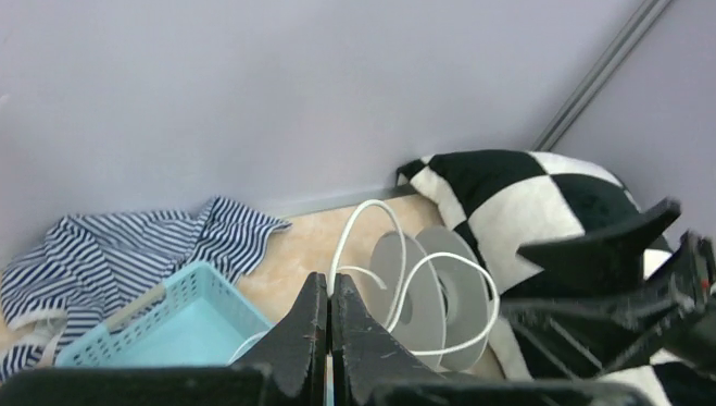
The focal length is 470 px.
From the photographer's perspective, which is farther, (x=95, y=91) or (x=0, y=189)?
(x=0, y=189)

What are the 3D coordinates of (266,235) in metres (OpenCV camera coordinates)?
(-0.140, 0.050, 0.710)

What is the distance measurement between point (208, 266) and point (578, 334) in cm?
44.5

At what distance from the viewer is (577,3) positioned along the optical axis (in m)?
0.767

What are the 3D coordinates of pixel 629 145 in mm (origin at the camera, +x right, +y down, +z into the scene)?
(504, -107, 903)

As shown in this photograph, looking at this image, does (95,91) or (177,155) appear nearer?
(95,91)

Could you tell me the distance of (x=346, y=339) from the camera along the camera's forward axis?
0.088m

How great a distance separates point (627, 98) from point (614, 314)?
724 mm

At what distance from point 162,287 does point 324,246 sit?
0.287 metres

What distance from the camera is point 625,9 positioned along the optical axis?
831 mm

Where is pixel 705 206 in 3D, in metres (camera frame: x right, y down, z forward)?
(0.577, 0.006, 0.807)

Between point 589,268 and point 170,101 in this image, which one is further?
point 170,101

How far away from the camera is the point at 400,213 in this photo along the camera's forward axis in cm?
87.9

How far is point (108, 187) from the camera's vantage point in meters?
0.633

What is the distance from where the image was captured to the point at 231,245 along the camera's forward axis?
2.298 ft

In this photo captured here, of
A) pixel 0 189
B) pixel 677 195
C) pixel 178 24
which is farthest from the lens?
pixel 677 195

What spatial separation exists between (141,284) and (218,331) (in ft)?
0.414

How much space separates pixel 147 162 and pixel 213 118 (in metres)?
0.112

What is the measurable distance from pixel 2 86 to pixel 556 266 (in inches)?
22.55

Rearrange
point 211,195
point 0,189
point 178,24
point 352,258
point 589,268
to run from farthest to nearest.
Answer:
point 352,258, point 211,195, point 0,189, point 178,24, point 589,268

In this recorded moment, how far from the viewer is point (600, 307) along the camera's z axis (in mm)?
314

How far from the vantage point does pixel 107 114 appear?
547 mm

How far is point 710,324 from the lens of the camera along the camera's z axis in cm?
31.3
